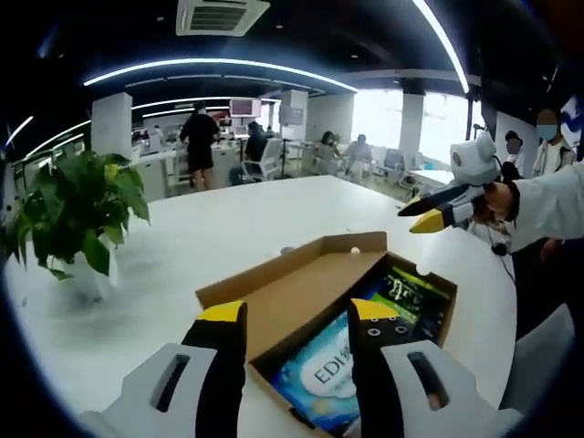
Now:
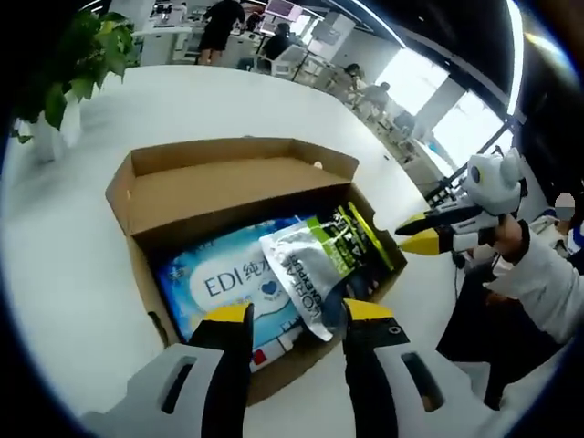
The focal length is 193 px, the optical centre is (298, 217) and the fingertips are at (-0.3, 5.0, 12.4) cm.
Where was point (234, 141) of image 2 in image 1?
[277, 262]
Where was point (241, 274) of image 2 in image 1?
[341, 358]
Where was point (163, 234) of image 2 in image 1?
[269, 353]
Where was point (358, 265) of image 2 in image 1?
[422, 309]
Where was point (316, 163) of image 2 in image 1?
[352, 250]
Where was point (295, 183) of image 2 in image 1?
[349, 276]
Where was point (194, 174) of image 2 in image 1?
[262, 299]
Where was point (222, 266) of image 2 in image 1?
[323, 359]
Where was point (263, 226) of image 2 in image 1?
[341, 318]
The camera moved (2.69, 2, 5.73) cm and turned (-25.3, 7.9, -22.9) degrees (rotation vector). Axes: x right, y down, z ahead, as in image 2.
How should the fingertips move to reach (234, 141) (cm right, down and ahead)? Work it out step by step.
Same point in image 1: (277, 262)
Lens distortion: too large to triangulate
Depth ≈ 28.2 cm
Right of the camera ≈ -10.5 cm
Down from the camera ≈ -12.2 cm
From the fingertips = (right, down, depth) - fingertips = (-10.5, -12.2, 28.2) - (-0.3, 5.0, 12.4) = (-10.2, -17.2, 15.8) cm
Would the fingertips close on that exact spot? no
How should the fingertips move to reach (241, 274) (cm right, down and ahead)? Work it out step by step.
Same point in image 1: (341, 358)
Lens distortion: large, but it mostly cancels out here
Without the rotation = (341, 358) rotated by (25.3, -7.9, 22.9) degrees = (277, 255)
Parallax in x = 277 - 241 = 36 px
Pixels from centre = 277 - 298 = -21 px
Depth = (focal length * move right - pixels from centre * move ahead) / parallax = (193 * 2.69 - (-21) * 5.73) / 36 = (519.17 - (-120.33)) / 36 = 639.5 / 36 = 17.8 cm
Right of the camera ≈ -5.7 cm
Down from the camera ≈ 5.5 cm
From the fingertips = (right, down, depth) - fingertips = (-5.7, 5.5, 17.8) - (-0.3, 5.0, 12.4) = (-5.4, 0.5, 5.4) cm
Would the fingertips close on that exact spot? no
